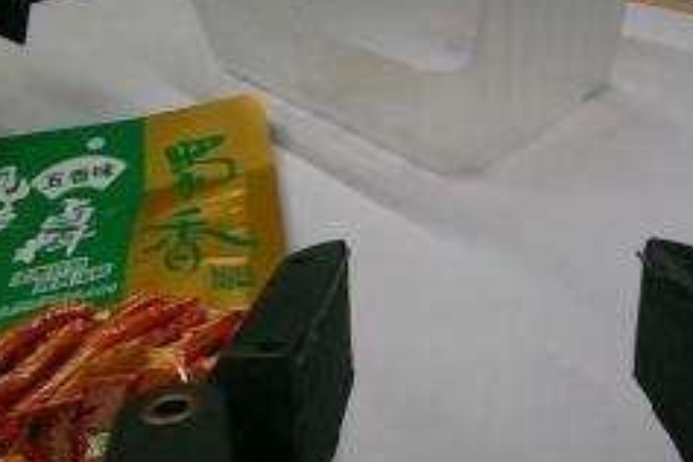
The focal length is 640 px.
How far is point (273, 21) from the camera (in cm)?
30.9
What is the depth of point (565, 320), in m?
0.21
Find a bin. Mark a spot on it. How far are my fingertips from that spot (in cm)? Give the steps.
Where the fingertips would meet: pixel (490, 279), depth ≈ 11.2 cm
Bin: pixel (437, 16), depth ≈ 38.3 cm
Forward = object depth - fingertip depth = 38.3 - 11.2 = 27.1 cm
Right of the fingertips ≈ -1.1 cm
Down from the fingertips ≈ -14.3 cm
Distance = √(forward² + right² + down²) = √(27.1² + (-1.1)² + (-14.3)²) = 30.7 cm
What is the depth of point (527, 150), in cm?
29.7
